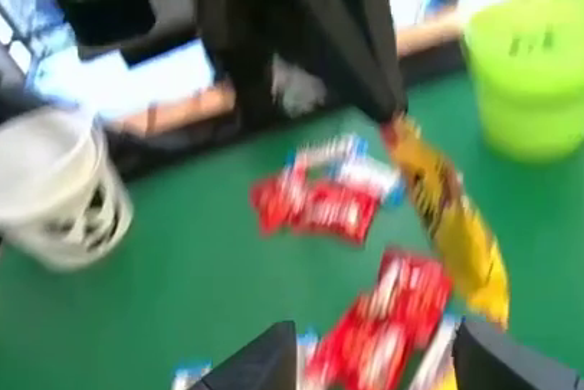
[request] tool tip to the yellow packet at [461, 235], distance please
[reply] 8.9 cm
